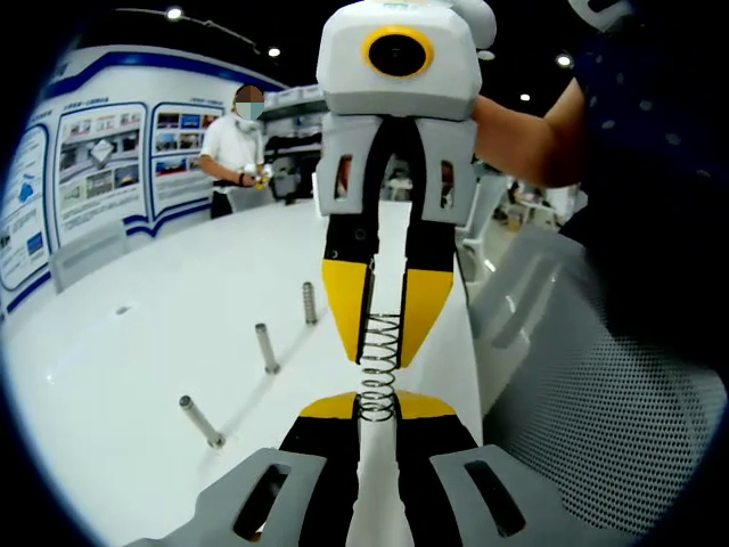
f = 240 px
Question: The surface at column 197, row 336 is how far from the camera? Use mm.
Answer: About 261 mm

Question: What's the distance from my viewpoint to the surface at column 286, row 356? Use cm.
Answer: About 25.3 cm

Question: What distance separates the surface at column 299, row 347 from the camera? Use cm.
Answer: About 26.9 cm

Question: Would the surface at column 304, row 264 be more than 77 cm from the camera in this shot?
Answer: No

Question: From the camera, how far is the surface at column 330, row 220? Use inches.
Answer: About 4.2 in

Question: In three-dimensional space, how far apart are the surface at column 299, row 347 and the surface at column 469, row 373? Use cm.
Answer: About 19.8 cm

